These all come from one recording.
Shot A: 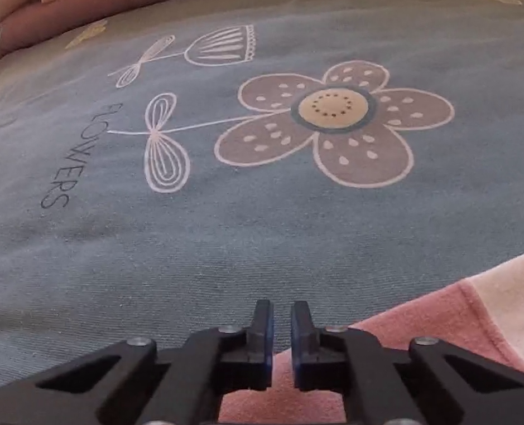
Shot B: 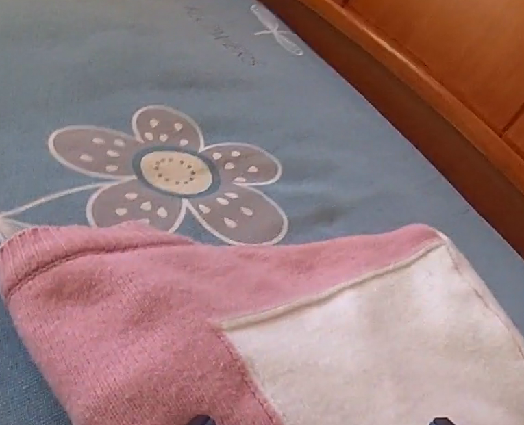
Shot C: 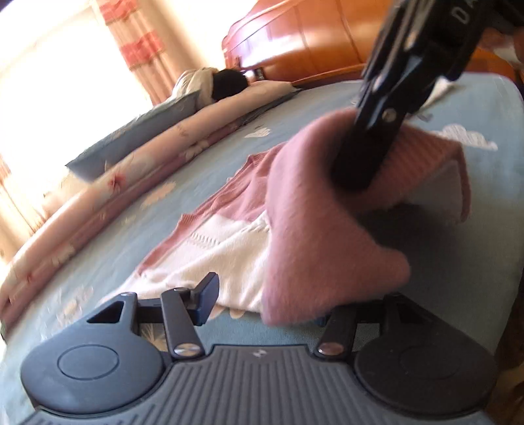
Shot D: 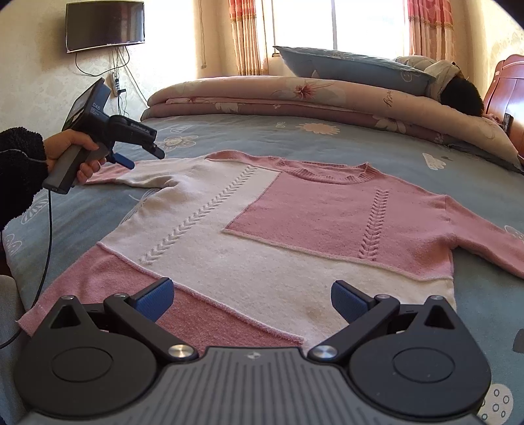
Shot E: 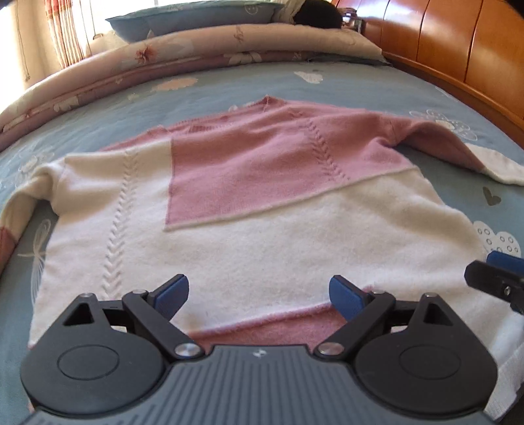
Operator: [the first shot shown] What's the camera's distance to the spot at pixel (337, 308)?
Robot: 7.5 inches.
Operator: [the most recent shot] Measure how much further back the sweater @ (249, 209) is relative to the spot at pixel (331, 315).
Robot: It's 2.8 inches deeper.
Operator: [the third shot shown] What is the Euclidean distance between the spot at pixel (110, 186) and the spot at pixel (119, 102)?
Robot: Just about 72.8 inches.
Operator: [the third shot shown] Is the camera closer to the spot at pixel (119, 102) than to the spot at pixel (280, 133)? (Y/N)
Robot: N
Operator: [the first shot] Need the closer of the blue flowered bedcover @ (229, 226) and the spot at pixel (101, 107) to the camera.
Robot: The blue flowered bedcover @ (229, 226) is closest.
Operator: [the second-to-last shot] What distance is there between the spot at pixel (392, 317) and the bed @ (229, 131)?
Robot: Close to 30.5 inches.
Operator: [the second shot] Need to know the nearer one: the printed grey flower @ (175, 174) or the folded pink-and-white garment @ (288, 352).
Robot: It looks like the folded pink-and-white garment is nearer.
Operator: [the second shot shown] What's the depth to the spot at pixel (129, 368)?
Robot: The depth is 6.3 inches.
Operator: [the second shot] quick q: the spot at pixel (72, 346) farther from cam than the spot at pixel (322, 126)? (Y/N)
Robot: N
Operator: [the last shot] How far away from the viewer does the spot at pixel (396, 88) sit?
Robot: Somewhere near 21.1 inches.
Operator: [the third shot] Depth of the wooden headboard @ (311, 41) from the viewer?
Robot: 35.6 inches.
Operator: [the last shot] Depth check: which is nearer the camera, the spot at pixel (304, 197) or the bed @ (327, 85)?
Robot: Pretty sure it's the spot at pixel (304, 197).
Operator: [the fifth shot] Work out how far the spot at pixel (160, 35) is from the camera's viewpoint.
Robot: Close to 28.1 inches.
